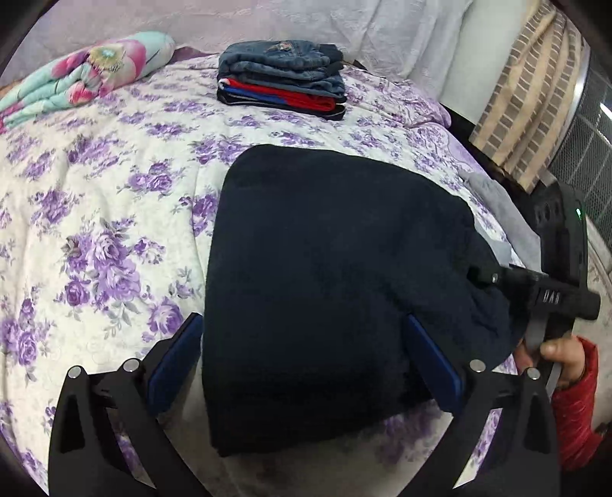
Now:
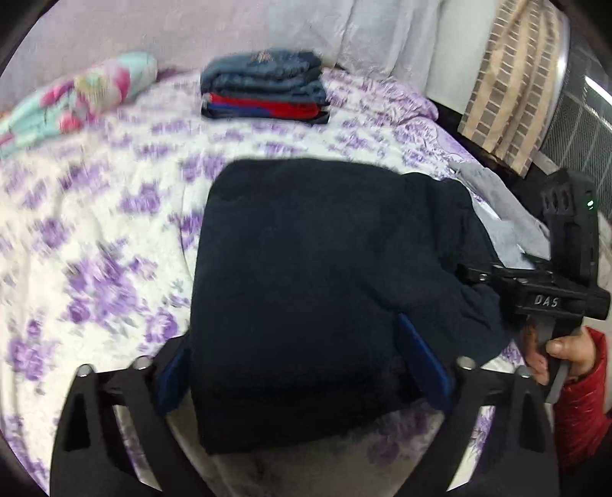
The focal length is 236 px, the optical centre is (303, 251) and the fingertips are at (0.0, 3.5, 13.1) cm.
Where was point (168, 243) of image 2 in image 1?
[178, 227]
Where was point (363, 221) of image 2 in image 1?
[379, 218]
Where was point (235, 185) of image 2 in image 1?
[253, 172]
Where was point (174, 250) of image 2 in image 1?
[186, 235]
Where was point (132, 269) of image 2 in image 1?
[138, 252]
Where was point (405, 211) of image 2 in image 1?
[418, 212]
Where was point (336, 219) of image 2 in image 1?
[354, 215]
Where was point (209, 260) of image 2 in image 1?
[223, 249]
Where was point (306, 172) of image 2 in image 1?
[326, 165]
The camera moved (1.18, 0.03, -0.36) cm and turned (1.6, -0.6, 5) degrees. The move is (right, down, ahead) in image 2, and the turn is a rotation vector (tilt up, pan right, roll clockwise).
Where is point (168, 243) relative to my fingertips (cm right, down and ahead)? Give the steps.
Match in image 1: (178, 227)
Lens distortion: too large to triangulate
Estimated depth ~ 13.8 cm
Right of the camera ~ -9.0 cm
Down from the camera ~ -0.5 cm
Offset = (right, down, depth) - fingertips = (-9.0, -0.5, 13.8) - (0.0, 3.5, 13.1) = (-9.0, -4.0, 0.7) cm
Between the fingers? no
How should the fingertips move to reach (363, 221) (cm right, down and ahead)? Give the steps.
Match in image 1: (379, 218)
Lens distortion: too large to triangulate
Estimated depth ~ 12.9 cm
Right of the camera = (x - centre x) * depth / focal length = (363 - 303) * 12.9 / 236 = 3.3 cm
Down from the camera = (y - centre y) * depth / focal length = (221 - 251) * 12.9 / 236 = -1.6 cm
Offset = (right, down, depth) - fingertips = (3.3, -1.6, 12.9) - (0.0, 3.5, 13.1) = (3.3, -5.1, -0.2) cm
Between the fingers? no
